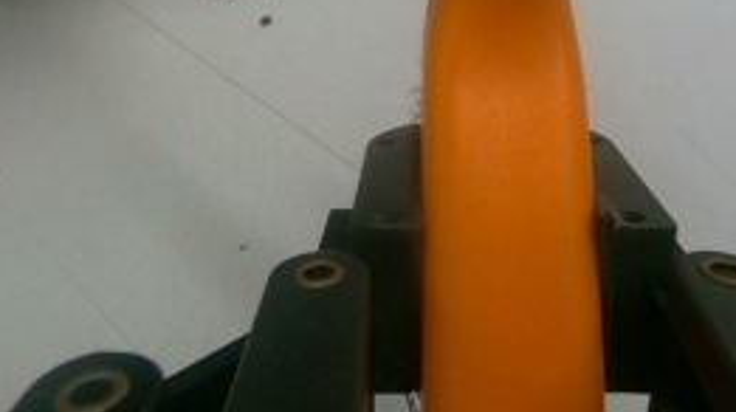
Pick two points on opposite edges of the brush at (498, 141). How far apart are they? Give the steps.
Actual size ≈ 2.3 cm
Edges: (424, 141), (587, 141)
Apparent size = 587 − 424 = 163 px
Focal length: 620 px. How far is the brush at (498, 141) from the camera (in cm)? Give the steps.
Depth = focal length × actual size ÷ apparent size = 620 × 2.3 ÷ 163 = 8.7 cm
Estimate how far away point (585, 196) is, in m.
0.081
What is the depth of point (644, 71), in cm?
24.4
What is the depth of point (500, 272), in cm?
7.6
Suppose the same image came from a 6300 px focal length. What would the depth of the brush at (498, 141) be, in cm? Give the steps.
Depth = focal length × actual size ÷ apparent size = 6300 × 2.3 ÷ 163 = 88.9 cm
